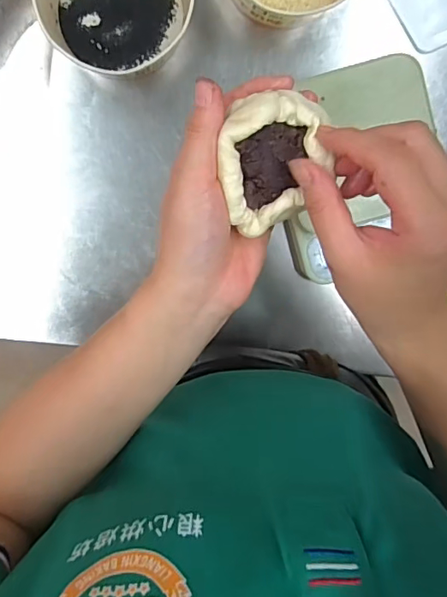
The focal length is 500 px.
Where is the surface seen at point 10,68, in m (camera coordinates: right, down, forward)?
(-0.203, -0.220, 0.440)

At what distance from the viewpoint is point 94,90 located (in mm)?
463

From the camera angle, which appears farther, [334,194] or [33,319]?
[33,319]

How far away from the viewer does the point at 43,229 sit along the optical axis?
504mm

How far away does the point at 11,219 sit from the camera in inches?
19.35

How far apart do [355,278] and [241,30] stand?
31.7cm

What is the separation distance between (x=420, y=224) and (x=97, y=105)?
35.7cm

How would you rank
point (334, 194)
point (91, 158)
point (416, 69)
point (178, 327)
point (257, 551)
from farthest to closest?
1. point (91, 158)
2. point (416, 69)
3. point (178, 327)
4. point (334, 194)
5. point (257, 551)

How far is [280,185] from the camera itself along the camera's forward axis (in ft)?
0.92

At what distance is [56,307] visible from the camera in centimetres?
52.1

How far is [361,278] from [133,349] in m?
0.13

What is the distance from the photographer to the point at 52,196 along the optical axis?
49.8 cm

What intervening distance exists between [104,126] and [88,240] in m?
0.12

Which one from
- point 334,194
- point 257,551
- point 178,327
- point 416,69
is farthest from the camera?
point 416,69

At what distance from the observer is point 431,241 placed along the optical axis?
23.7cm

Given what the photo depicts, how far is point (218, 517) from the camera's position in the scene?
0.23m

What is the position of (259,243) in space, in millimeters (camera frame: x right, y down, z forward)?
(22, -34, 305)

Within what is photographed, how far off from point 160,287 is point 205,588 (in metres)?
0.14

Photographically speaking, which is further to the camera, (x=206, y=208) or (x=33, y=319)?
(x=33, y=319)

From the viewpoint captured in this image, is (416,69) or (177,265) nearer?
(177,265)

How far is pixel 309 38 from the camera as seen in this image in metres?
0.47

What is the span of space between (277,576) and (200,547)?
31mm

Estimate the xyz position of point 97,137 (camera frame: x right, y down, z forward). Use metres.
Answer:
(-0.129, -0.164, 0.484)
